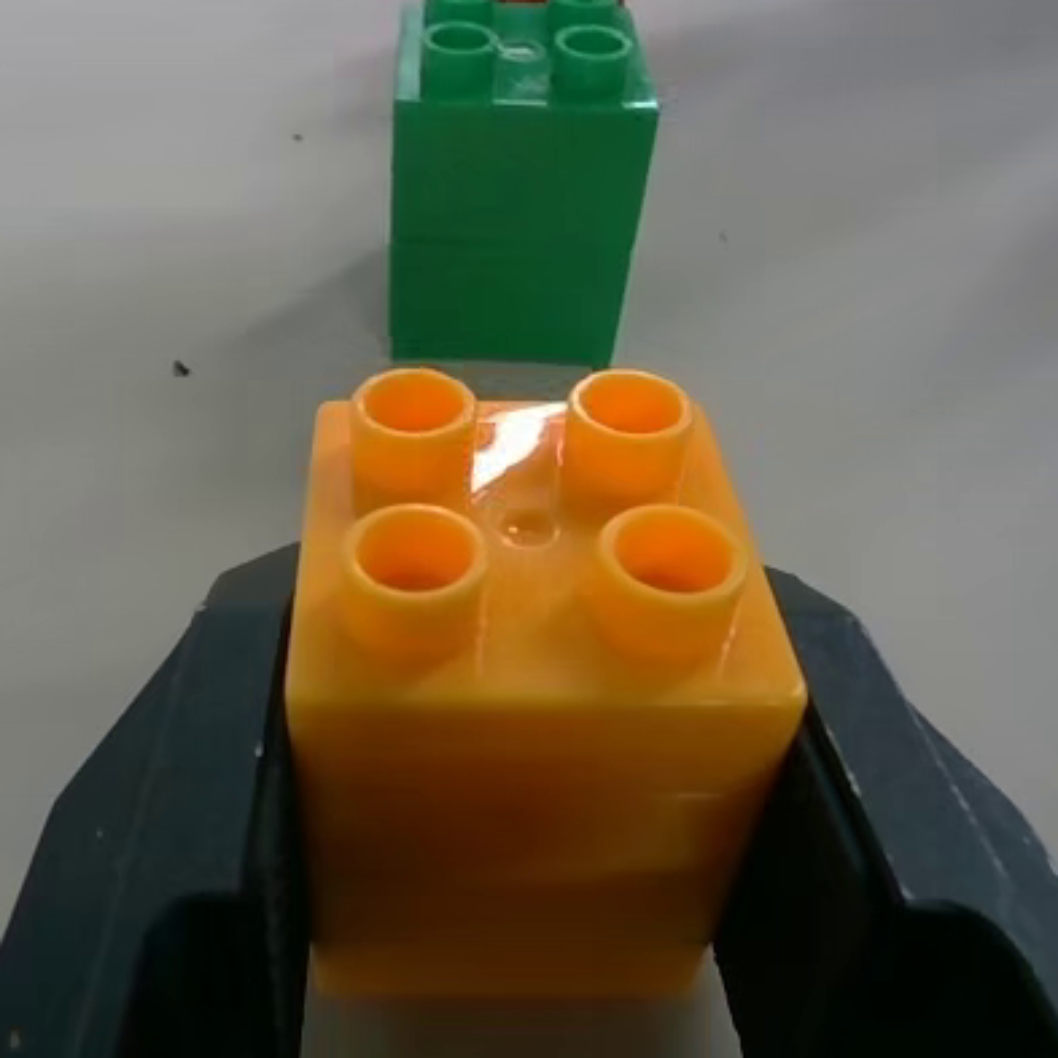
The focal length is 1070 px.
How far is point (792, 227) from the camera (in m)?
0.182
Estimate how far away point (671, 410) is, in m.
0.083
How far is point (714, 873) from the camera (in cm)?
7.4
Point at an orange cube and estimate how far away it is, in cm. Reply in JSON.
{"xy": [547, 682], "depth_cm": 6.5}
